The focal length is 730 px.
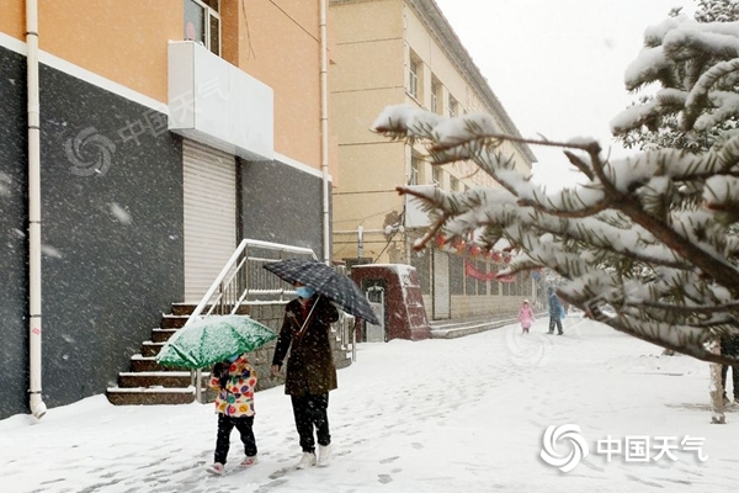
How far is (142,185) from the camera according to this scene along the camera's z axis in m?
10.9

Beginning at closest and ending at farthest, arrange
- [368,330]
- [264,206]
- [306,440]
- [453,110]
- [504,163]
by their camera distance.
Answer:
[504,163]
[306,440]
[264,206]
[368,330]
[453,110]

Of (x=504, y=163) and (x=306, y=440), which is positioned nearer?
(x=504, y=163)

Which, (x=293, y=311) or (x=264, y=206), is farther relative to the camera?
(x=264, y=206)

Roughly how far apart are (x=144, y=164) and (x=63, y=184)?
5.77ft

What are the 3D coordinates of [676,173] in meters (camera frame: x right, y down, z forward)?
(0.71, -0.17, 1.68)

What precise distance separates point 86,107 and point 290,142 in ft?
20.3

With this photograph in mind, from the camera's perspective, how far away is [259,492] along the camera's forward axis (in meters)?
5.38

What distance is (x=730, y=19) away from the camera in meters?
8.74

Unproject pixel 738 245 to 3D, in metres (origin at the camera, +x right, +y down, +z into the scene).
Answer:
(0.99, 0.00, 1.97)

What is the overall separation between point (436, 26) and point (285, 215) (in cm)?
1635

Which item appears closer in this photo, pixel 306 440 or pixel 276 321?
pixel 306 440

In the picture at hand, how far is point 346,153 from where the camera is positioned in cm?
2536

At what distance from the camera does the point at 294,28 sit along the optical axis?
631 inches

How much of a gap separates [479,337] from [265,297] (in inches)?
523

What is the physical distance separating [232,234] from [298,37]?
5201mm

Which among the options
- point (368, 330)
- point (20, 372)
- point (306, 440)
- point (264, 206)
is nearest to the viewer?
point (306, 440)

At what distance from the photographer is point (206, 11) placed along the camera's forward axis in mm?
13320

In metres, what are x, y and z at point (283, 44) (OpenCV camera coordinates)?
(-1.81, -4.26, 15.45)

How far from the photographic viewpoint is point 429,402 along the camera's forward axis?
984cm

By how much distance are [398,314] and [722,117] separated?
19207 millimetres

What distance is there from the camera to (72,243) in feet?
30.8

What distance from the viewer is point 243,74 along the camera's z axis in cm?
1277
